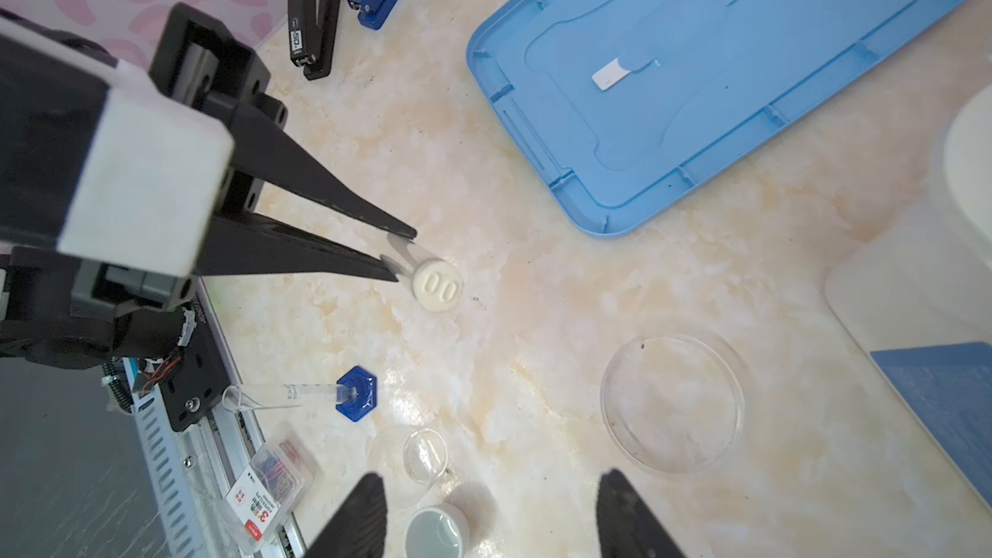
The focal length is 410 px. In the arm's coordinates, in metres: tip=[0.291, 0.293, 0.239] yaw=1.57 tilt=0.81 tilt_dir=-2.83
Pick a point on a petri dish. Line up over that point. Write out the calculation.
Petri dish: at (670, 388)
Where the gripper would land: (578, 424)
Gap right in the picture ≈ 0.066 m
Gap up in the picture ≈ 0.023 m
Picture right, in the arm's axes = (cos(yaw), sin(yaw)) = (cos(1.57), sin(1.57)) = (0.001, 1.000)
Picture up, in the arm's axes = (-sin(yaw), cos(yaw)) = (-1.000, 0.001)
Move = gap right * picture right + gap up * picture up = 0.066 * (0.001, 1.000) + 0.023 * (-1.000, 0.001) = (-0.023, 0.066) m
Goal = tip + move = (0.291, 0.293) + (-0.023, 0.066) = (0.268, 0.359) m
Distance to move = sqrt((-0.023)^2 + 0.066^2) = 0.070 m
Lined up already (within 0.02 m)? 0.070 >= 0.02, so no
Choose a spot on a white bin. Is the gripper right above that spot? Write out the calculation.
White bin: at (951, 297)
Where the gripper would land: (578, 424)
Gap right in the picture ≈ 0.163 m
Gap up in the picture ≈ 0.055 m
Picture right, in the arm's axes = (cos(yaw), sin(yaw)) = (cos(1.57), sin(1.57)) = (0.001, 1.000)
Picture up, in the arm's axes = (-sin(yaw), cos(yaw)) = (-1.000, 0.001)
Move = gap right * picture right + gap up * picture up = 0.163 * (0.001, 1.000) + 0.055 * (-1.000, 0.001) = (-0.055, 0.163) m
Goal = tip + move = (0.291, 0.293) + (-0.055, 0.163) = (0.236, 0.456) m
Distance to move = sqrt((-0.055)^2 + 0.163^2) = 0.172 m
Lined up (within 0.02 m)? 0.172 >= 0.02, so no
